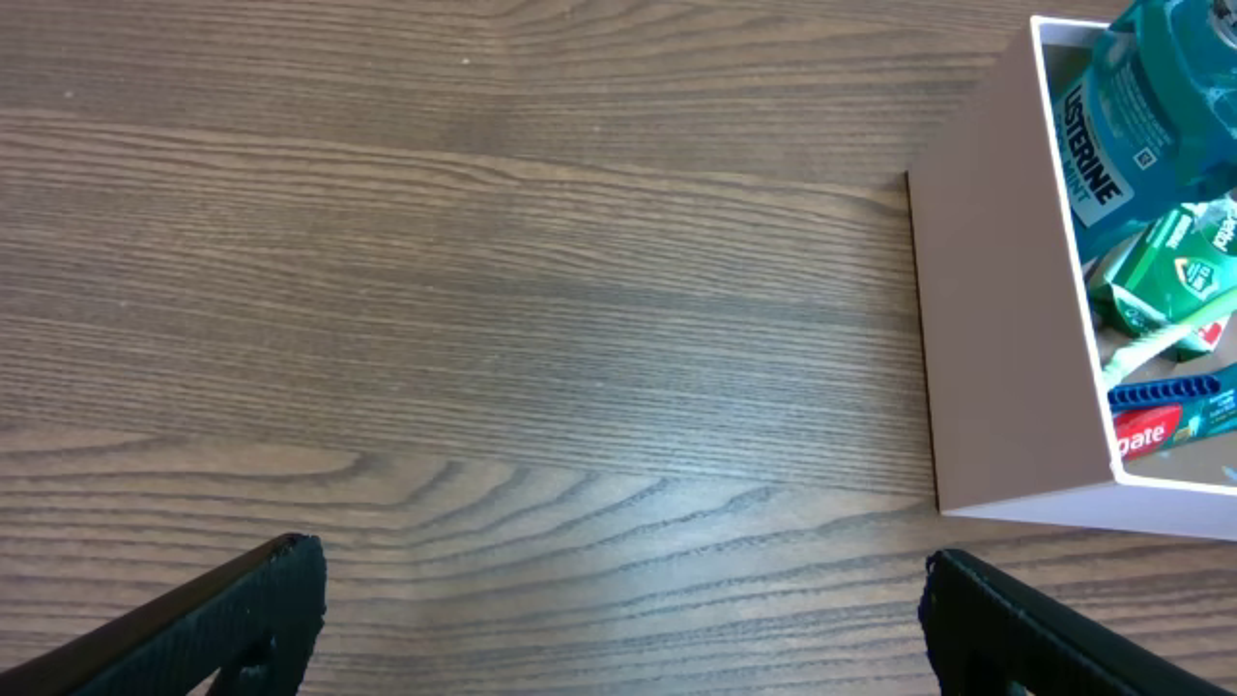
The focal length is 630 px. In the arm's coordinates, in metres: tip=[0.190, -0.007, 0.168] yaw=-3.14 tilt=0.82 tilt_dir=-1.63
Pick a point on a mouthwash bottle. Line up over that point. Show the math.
Mouthwash bottle: pixel (1145, 115)
Where the gripper would land: (587, 579)
Error right in the picture ≈ 0.184 m
Error up in the picture ≈ 0.151 m
Picture right, in the arm's axes = (cos(yaw), sin(yaw)) = (cos(-3.14), sin(-3.14)) = (-1.000, -0.002)
Picture up, in the arm's axes = (-sin(yaw), cos(yaw)) = (0.002, -1.000)
Move = error right * picture right + error up * picture up = 0.184 * (-1.000, -0.002) + 0.151 * (0.002, -1.000) = (-0.184, -0.151) m
Goal = tip + move = (0.190, -0.007) + (-0.184, -0.151) = (0.006, -0.158) m
Length of the move = sqrt((-0.184)^2 + (-0.151)^2) = 0.238 m
Lined up before moving (within 0.02 m)? 0.238 >= 0.02, so no
